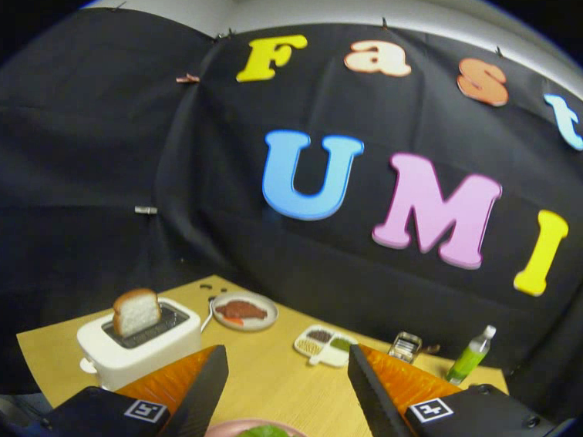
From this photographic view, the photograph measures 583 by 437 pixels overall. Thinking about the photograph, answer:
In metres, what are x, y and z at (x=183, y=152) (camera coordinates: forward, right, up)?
(0.997, -0.460, 0.342)

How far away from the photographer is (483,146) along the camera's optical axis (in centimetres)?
55.1

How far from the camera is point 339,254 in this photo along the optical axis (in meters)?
0.742

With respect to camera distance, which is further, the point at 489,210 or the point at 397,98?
the point at 397,98

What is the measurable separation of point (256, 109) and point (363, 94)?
1.271 ft

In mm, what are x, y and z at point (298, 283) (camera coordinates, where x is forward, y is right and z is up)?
(801, 21, -242)

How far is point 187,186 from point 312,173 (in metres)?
0.549

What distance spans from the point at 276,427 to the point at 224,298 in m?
0.475

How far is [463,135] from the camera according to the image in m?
0.578

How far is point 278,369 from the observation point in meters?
0.449

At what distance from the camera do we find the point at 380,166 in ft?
2.259

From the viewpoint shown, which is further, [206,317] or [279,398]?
[206,317]

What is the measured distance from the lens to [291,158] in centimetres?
80.2

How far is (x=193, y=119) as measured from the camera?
0.990m

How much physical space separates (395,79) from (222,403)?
106.3 centimetres

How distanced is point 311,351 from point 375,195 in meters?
0.511

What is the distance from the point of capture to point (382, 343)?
1.999 feet

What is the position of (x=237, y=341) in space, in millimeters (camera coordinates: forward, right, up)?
(528, -133, -332)

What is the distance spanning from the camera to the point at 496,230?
54.5cm

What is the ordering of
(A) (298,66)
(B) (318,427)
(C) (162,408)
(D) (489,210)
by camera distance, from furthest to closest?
(A) (298,66) > (D) (489,210) > (B) (318,427) > (C) (162,408)

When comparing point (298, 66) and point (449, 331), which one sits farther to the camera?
point (298, 66)

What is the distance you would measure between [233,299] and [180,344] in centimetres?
39.3

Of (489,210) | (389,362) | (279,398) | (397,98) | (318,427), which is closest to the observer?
(389,362)
